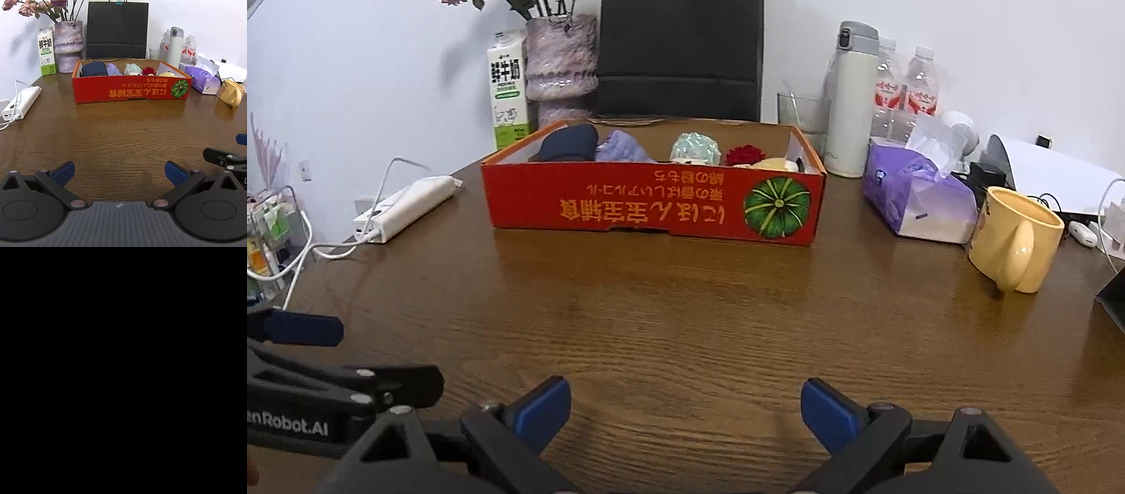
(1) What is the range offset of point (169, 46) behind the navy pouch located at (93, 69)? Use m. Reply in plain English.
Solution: Estimated 0.172 m.
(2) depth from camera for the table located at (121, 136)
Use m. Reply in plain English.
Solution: Maybe 0.254 m.
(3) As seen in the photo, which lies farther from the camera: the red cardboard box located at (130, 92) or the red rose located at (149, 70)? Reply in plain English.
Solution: I'd go with the red rose.
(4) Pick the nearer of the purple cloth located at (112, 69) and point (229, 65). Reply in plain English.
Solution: The purple cloth located at (112, 69) is closest.
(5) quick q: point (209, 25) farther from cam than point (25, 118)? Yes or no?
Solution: Yes
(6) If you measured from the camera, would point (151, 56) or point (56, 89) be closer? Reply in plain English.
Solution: Looks like point (56, 89).
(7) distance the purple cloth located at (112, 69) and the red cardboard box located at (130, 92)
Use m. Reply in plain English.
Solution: 0.126 m or so.
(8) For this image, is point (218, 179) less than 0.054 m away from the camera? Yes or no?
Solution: No
